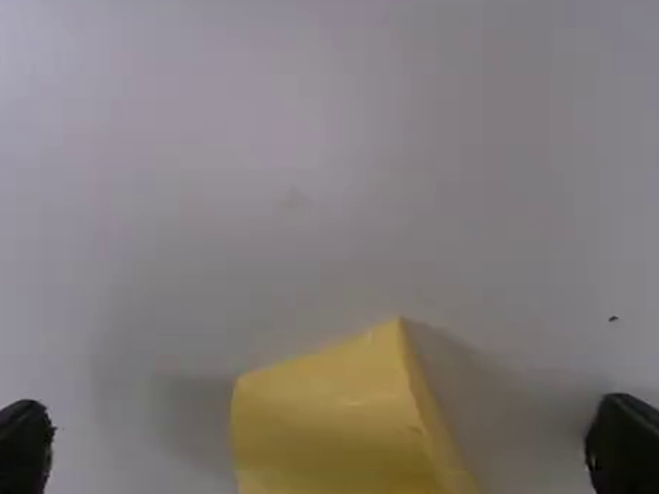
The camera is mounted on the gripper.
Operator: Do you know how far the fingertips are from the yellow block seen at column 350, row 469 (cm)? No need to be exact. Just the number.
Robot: 1
